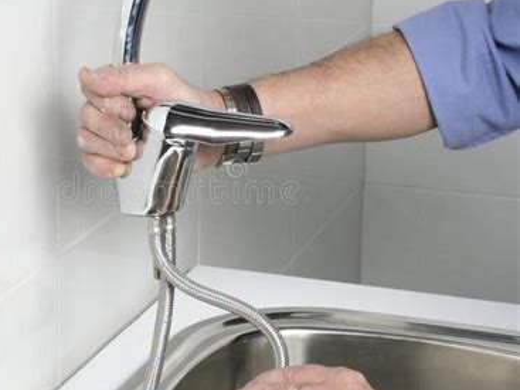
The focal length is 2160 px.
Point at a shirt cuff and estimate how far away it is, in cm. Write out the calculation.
Position in the image: (456, 70)
Endpoints: (442, 3), (473, 145)
Size in the image = sqrt((473 - 442)^2 + (145 - 3)^2) = 145 px
Actual size ≈ 13.0 cm
Depth = focal length * actual size / size in the image = 2160 * 13.0 / 145 = 193.7 cm
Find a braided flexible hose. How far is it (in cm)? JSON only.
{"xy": [213, 301], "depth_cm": 163.0}
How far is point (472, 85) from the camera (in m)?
1.928
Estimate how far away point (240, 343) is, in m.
1.883
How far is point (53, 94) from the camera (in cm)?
168.0
